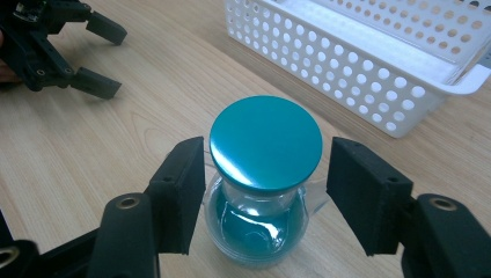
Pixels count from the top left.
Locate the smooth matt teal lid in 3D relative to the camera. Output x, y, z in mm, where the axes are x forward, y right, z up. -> (97, 7, 1)
